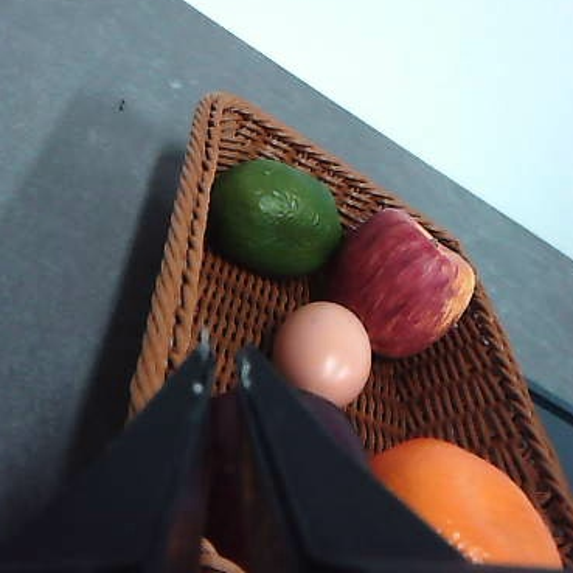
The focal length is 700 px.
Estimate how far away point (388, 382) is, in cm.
38.0
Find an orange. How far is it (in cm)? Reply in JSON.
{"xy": [461, 502], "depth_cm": 23.6}
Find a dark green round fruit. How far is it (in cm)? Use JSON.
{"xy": [275, 216], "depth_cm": 34.8}
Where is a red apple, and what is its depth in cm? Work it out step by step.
Pixel: (402, 281)
Edges: (348, 235), (446, 333)
Size in pixels = √((446 - 348)² + (333 - 235)²) = 139 px
True size ≈ 7.0 cm
Distance = focal length · true size / size in pixels = 700 · 7.0 / 139 = 35.3 cm
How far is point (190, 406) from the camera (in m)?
0.102
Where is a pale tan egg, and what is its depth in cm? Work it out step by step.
Pixel: (320, 353)
Edges: (279, 327), (370, 371)
Size in pixels = √((370 - 279)² + (371 - 327)²) = 101 px
True size ≈ 4.3 cm
Distance = focal length · true size / size in pixels = 700 · 4.3 / 101 = 29.8 cm
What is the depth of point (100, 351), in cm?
28.7
